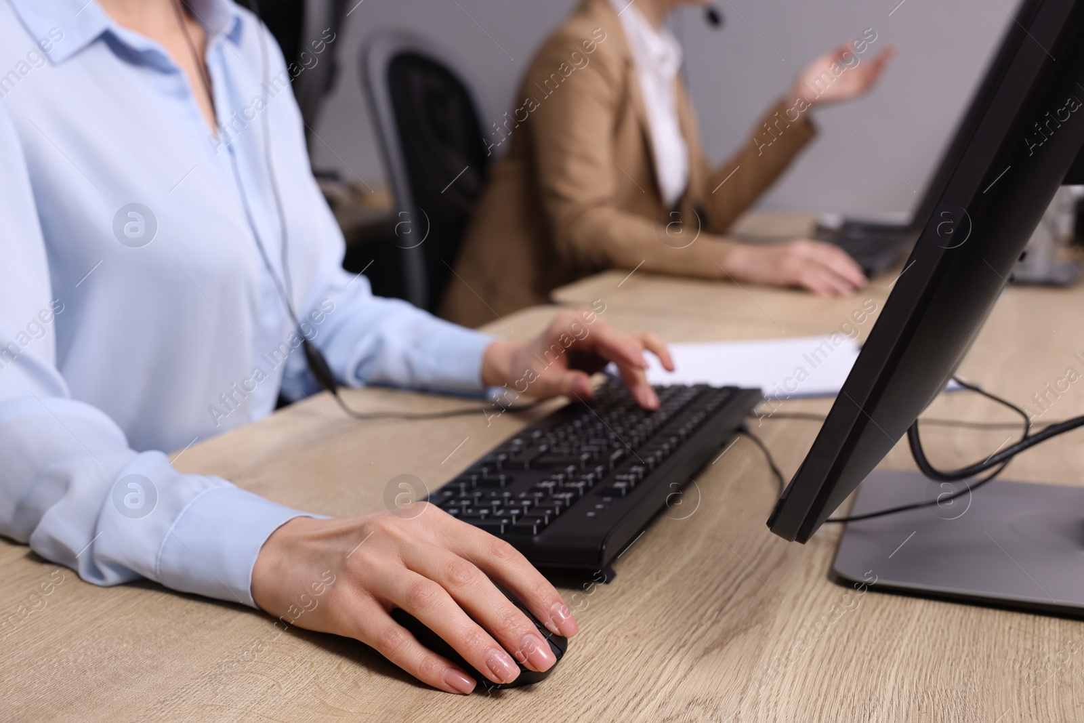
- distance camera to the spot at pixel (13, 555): 912 mm
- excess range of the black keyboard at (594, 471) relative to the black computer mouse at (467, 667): 184 mm
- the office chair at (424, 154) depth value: 2025 mm
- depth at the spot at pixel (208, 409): 1263 mm
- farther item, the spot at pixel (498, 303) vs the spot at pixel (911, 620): the spot at pixel (498, 303)
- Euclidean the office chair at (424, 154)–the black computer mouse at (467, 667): 1364 mm
